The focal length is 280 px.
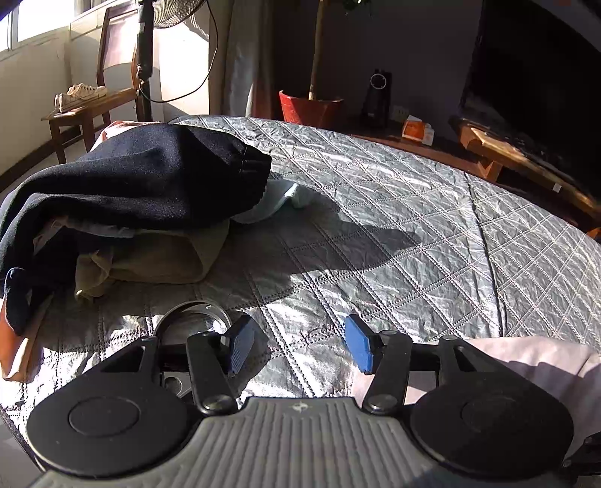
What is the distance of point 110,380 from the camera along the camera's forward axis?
0.059m

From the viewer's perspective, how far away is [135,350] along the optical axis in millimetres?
81

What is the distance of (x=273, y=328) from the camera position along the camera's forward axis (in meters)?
0.225

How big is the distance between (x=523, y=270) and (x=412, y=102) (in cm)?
92.4

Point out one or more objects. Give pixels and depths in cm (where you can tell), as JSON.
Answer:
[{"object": "wooden bench", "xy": [523, 160], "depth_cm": 75.1}, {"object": "dark navy garment", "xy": [143, 176], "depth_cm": 20.2}, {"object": "red plant pot", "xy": [307, 108], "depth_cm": 91.0}, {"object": "pale green cloth", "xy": [285, 199]}]

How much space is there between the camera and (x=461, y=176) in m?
0.467

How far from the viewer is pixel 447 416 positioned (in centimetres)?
5.0

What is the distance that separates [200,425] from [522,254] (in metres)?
0.470

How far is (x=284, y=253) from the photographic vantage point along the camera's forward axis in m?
0.285

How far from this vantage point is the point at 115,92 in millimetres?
874

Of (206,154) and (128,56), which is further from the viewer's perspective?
(128,56)

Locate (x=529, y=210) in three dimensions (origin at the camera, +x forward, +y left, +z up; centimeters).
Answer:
(43.6, -48.4, 9.6)

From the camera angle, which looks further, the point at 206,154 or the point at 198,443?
the point at 206,154

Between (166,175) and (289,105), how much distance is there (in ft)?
2.841

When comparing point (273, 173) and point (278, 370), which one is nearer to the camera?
point (278, 370)

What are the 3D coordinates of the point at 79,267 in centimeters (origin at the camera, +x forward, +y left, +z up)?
(19.3, 19.6, -1.0)

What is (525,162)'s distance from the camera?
29.53 inches

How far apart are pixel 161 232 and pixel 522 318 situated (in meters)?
0.402
